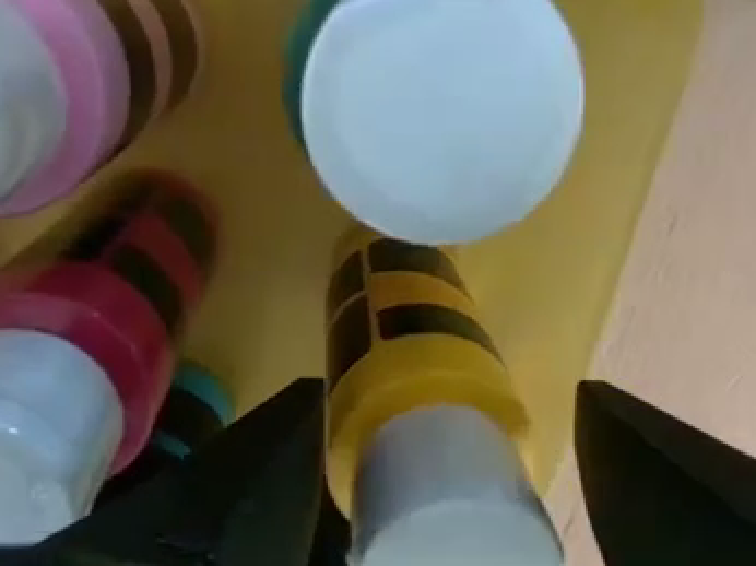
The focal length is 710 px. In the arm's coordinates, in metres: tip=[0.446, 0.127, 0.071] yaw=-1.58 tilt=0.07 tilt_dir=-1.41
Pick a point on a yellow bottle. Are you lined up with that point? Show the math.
Yellow bottle: at (431, 460)
Where the gripper would land: (447, 410)
Offset right in the image: about -0.005 m
Offset up in the image: about 0.004 m
Image right, in the arm's axes = (cos(yaw), sin(yaw)) = (cos(-1.58), sin(-1.58)) = (-0.009, -1.000)
Image up, in the arm's axes = (-sin(yaw), cos(yaw)) = (1.000, -0.009)
Move = offset right * image right + offset up * image up = -0.005 * (-0.009, -1.000) + 0.004 * (1.000, -0.009) = (0.004, 0.005) m
Target = tip + move = (0.446, 0.127) + (0.004, 0.005) = (0.450, 0.132) m
Length of the move = sqrt(0.004^2 + 0.005^2) = 0.006 m
Lined up (within 0.02 m)? 0.006 < 0.02, so yes
